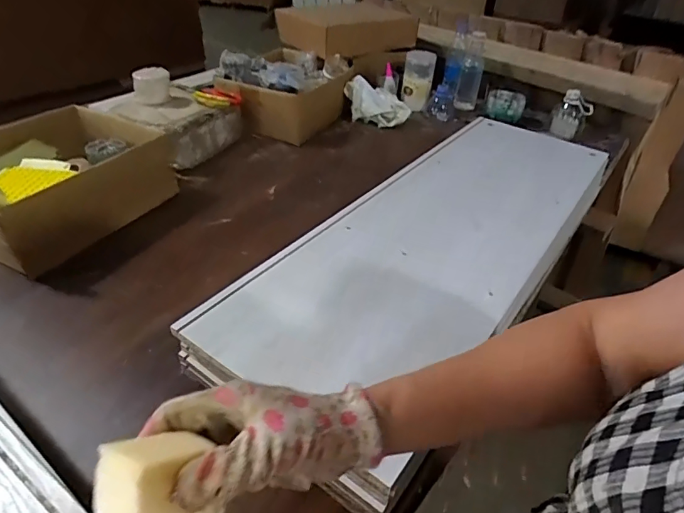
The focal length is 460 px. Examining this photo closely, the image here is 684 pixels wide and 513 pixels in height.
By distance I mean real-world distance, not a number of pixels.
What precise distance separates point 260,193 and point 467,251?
17.77 inches

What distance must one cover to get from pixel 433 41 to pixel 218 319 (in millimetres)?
1212

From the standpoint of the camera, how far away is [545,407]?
0.334m

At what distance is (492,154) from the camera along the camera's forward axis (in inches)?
36.71

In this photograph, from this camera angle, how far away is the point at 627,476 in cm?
21.8

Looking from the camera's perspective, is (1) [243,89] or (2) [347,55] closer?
(1) [243,89]

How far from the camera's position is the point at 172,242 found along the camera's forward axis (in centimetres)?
72.9

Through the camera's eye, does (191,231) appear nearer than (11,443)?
No

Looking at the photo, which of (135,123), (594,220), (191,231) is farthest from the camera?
(594,220)

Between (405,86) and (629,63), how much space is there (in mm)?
528

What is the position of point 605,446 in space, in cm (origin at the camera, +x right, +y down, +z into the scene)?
(14.4, 10.4, 25.2)

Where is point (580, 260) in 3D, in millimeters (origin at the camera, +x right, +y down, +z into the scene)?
(815, 14, 1576)

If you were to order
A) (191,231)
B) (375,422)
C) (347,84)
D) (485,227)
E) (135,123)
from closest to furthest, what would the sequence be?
(375,422)
(191,231)
(135,123)
(485,227)
(347,84)

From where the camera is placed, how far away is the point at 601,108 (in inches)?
43.72

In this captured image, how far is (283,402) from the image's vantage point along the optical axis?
274mm

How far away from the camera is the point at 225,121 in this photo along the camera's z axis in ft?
3.341

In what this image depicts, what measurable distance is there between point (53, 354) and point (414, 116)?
972 millimetres

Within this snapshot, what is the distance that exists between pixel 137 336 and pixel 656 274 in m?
2.246

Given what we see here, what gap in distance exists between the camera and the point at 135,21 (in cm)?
156.5

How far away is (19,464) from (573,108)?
118.1 cm

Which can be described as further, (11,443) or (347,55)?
(347,55)

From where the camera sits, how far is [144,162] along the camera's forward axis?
848mm

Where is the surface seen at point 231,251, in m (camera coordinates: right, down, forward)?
(-0.187, -0.008, 0.781)
